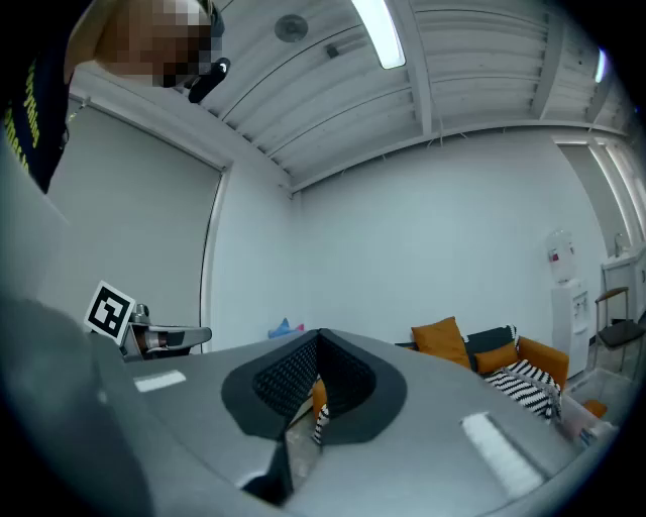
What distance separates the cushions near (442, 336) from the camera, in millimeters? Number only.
946
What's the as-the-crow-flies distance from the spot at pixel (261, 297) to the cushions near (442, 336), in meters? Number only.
1.642
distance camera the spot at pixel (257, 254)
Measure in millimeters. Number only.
1496
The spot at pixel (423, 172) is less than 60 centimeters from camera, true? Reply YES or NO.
NO
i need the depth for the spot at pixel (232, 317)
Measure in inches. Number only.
44.5
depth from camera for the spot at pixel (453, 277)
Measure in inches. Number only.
43.4
